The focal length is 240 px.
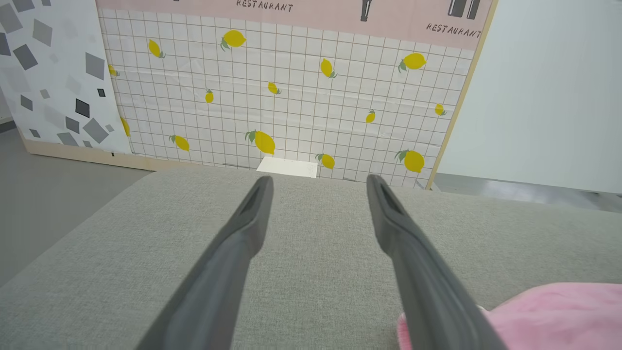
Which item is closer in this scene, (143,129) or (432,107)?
(432,107)

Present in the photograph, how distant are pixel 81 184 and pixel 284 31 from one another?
96.5cm

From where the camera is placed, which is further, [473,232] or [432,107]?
[432,107]

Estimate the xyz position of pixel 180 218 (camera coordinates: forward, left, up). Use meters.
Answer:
(0.304, 0.166, -0.068)

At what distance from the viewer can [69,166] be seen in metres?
0.990

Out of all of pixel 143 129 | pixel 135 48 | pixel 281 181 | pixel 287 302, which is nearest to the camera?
pixel 287 302

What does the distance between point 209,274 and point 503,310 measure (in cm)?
27.1

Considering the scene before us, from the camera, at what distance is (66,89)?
33.73 inches

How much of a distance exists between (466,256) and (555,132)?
115.0cm

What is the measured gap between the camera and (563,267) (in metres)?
0.274

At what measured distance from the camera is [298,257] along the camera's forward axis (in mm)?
259

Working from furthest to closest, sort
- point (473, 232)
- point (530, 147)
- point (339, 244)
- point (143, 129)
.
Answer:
1. point (530, 147)
2. point (143, 129)
3. point (473, 232)
4. point (339, 244)

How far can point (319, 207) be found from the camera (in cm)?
34.2

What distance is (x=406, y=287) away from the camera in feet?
0.218

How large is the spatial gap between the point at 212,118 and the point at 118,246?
694mm

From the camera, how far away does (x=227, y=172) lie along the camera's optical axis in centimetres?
43.3

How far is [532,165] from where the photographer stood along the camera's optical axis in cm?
105.3

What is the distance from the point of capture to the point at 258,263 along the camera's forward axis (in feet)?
0.813

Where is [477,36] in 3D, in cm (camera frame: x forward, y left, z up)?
(70.9, -52.1, 40.1)

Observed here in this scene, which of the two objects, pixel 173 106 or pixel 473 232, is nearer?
pixel 473 232

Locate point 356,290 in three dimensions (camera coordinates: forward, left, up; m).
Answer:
(0.228, -0.046, -0.121)

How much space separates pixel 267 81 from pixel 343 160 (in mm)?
402

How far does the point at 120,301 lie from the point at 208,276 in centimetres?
22.0
